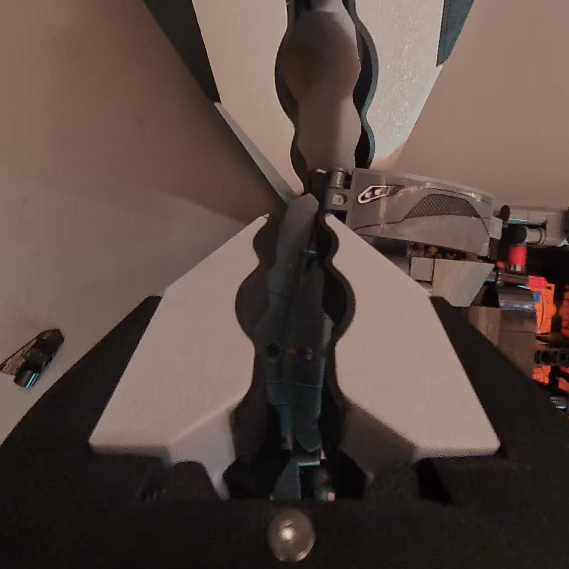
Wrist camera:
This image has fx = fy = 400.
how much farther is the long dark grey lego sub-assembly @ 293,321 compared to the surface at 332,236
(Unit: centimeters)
2.7
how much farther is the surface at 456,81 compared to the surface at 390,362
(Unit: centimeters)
10.3
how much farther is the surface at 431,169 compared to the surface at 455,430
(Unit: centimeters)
11.6
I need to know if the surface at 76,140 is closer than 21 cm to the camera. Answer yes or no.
yes
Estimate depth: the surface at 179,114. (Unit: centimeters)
16.4
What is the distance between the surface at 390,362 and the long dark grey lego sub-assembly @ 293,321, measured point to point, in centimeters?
6.9
